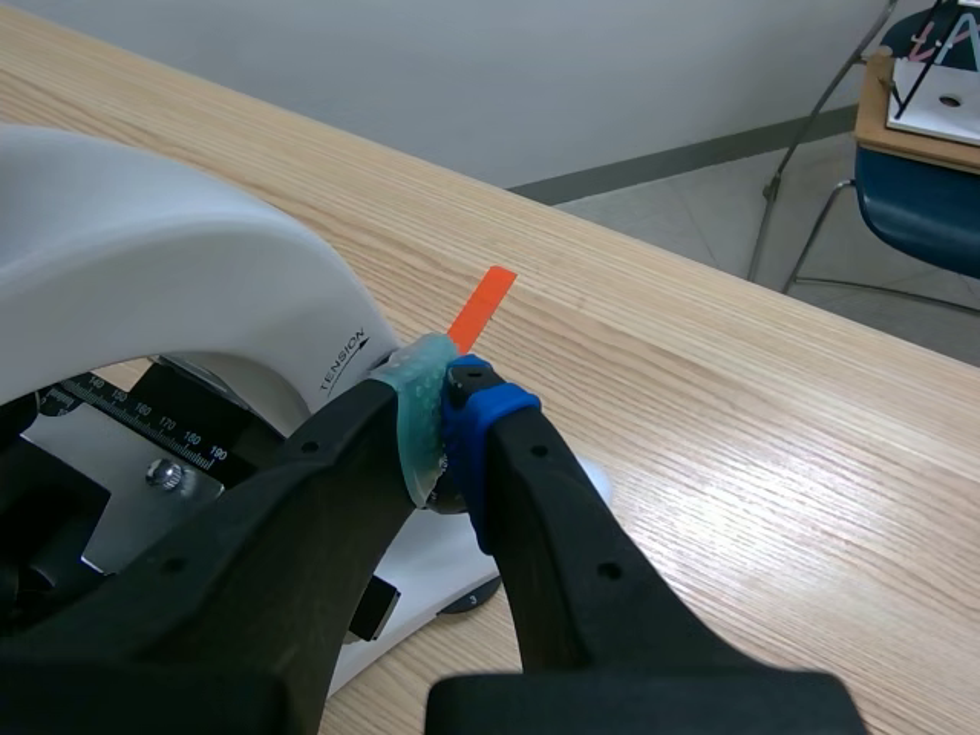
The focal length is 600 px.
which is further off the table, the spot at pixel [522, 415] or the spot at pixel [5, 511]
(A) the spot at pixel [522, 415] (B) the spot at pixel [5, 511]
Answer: (A) the spot at pixel [522, 415]
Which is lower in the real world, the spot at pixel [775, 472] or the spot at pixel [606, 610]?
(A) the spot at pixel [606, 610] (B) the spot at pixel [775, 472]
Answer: (B) the spot at pixel [775, 472]
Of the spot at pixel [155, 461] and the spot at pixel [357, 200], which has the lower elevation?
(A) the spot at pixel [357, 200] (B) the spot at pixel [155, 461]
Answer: (A) the spot at pixel [357, 200]
